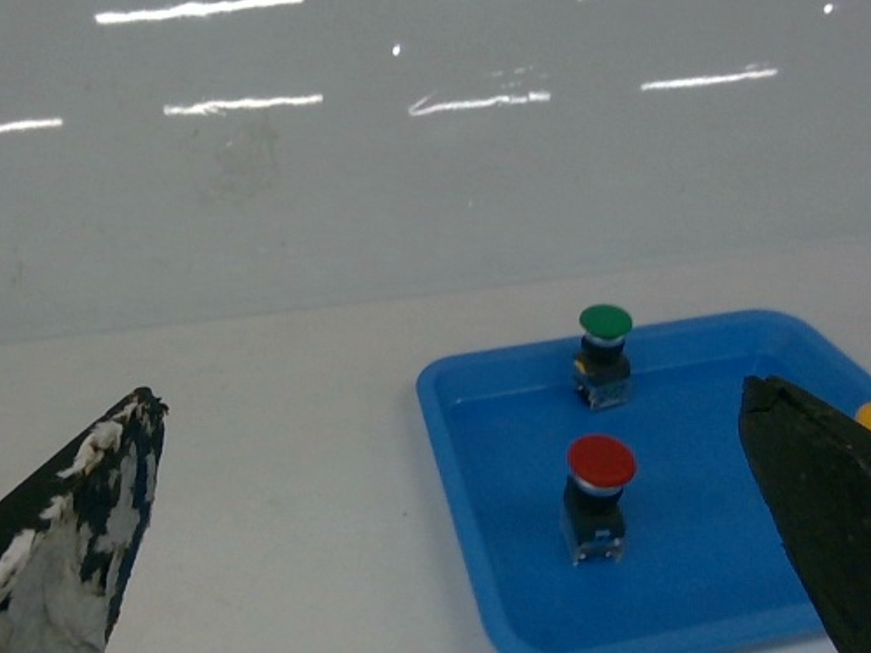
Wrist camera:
Q: Relative to the gripper, where exactly is the red button: left/right, above/below, ahead/behind? Tell me briefly.
A: Move 11.0cm right, 23.4cm down and 20.1cm forward.
